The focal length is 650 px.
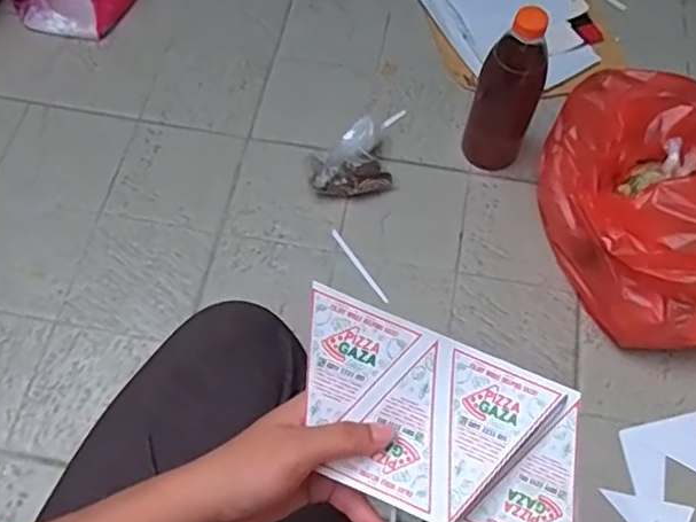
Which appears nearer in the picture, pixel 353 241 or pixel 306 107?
pixel 353 241

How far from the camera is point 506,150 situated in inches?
29.33

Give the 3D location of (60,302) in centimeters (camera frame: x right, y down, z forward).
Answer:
(-29.8, 4.4, 68.4)

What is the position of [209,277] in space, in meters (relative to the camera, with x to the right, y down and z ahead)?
(-0.148, 0.018, 0.703)

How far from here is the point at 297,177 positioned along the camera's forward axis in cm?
75.9

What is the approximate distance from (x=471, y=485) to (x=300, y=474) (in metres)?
0.089

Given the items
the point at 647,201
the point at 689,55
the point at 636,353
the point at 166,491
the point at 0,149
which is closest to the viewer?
the point at 166,491

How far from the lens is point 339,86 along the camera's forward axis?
83.0 centimetres

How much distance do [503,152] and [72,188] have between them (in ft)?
1.606

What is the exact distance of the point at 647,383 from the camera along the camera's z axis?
25.48 inches

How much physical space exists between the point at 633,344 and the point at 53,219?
62.7cm

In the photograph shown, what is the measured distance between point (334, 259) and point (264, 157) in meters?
0.162

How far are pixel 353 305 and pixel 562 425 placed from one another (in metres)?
0.129

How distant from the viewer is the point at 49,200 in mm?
737

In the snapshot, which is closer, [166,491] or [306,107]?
[166,491]

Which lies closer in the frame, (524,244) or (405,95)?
(524,244)

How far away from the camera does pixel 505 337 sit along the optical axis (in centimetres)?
67.0

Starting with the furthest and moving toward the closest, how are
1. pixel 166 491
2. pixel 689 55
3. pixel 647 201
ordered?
pixel 689 55, pixel 647 201, pixel 166 491

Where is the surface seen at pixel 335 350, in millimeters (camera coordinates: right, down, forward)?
(-6, 47, 336)

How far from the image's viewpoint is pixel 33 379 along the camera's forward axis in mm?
648

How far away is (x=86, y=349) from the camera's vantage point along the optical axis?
664mm

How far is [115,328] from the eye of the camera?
0.677 m

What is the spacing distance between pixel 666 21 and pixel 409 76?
14.44 inches
